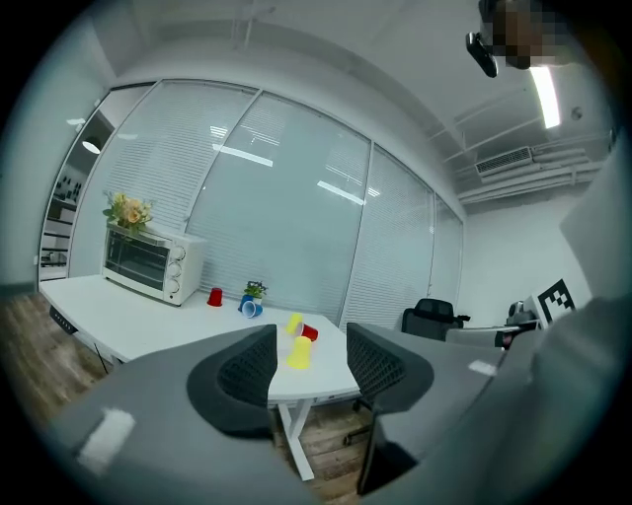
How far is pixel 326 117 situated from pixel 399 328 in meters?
2.048

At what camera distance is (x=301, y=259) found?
916mm

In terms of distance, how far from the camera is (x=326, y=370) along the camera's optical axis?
36.5 centimetres

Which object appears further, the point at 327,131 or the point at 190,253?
the point at 327,131

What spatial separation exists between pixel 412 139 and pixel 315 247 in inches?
76.65

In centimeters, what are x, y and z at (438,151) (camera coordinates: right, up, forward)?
(200.3, 166.0, 176.5)

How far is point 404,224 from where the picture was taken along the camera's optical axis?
1.290 m

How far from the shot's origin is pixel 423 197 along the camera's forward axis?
4.820 feet

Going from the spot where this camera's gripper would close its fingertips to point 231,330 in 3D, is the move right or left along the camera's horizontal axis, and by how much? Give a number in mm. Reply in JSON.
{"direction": "left", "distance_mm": 306}

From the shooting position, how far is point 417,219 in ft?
4.535

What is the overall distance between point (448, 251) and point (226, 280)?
8.149 feet

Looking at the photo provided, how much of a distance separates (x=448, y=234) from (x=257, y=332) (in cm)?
248.8

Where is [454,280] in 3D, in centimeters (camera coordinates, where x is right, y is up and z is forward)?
(203.4, -43.1, 172.3)

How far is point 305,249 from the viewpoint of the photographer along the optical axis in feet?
3.045

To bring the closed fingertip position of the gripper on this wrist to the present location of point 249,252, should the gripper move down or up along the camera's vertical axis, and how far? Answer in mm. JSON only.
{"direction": "up", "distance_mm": 51}

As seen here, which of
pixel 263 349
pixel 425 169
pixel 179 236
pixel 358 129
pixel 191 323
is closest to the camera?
pixel 263 349

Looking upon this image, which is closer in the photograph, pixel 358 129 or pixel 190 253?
pixel 190 253

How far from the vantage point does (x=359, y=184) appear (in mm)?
1097

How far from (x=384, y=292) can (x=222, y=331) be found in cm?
115.3

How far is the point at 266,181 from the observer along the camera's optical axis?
2.773 feet

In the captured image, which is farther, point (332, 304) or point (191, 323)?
point (332, 304)

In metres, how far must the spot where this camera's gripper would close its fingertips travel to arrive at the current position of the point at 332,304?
0.928

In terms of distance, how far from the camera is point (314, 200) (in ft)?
3.138

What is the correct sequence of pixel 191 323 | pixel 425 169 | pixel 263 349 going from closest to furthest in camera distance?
pixel 263 349 → pixel 191 323 → pixel 425 169

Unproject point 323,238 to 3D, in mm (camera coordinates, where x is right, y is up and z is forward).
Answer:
(39, 89, 972)

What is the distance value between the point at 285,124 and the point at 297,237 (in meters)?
0.864

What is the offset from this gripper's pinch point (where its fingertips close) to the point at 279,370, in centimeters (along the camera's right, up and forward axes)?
(-10.6, -25.7, 21.1)
